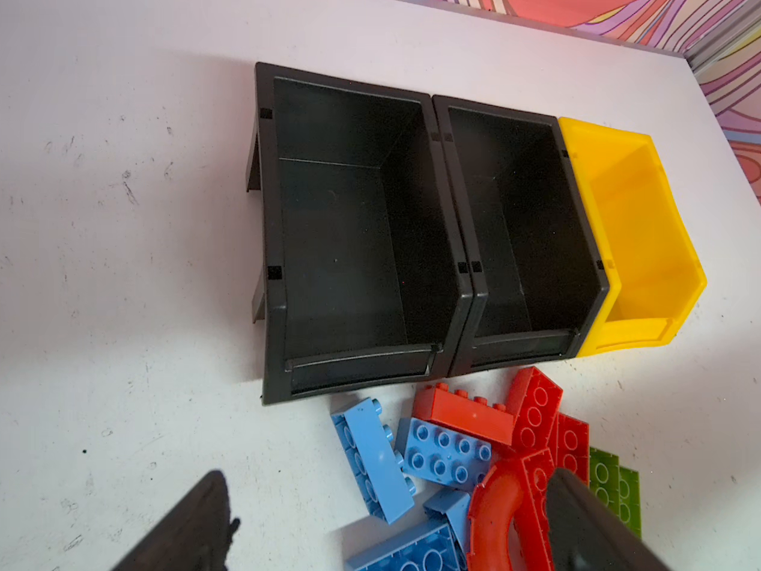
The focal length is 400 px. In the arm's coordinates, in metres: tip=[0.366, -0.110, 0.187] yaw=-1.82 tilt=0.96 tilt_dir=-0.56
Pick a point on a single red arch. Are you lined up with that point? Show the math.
Single red arch: pixel (494, 535)
Where the gripper would land, going straight down: (270, 475)
Error right in the picture ≈ 0.128 m
Error up in the picture ≈ -0.031 m
Picture right, in the arm's axes = (cos(yaw), sin(yaw)) = (cos(-1.82), sin(-1.82)) = (-0.247, -0.969)
Picture up, in the arm's axes = (-sin(yaw), cos(yaw)) = (0.969, -0.247)
Move = error right × picture right + error up × picture up = 0.128 × (-0.247, -0.969) + (-0.031) × (0.969, -0.247) = (-0.062, -0.116) m
New position = tip + move = (0.366, -0.110) + (-0.062, -0.116) = (0.304, -0.226) m
Length of the move = √((-0.062)² + (-0.116)²) = 0.132 m
Lined up (within 0.02 m)? 0.132 ≥ 0.02, so no
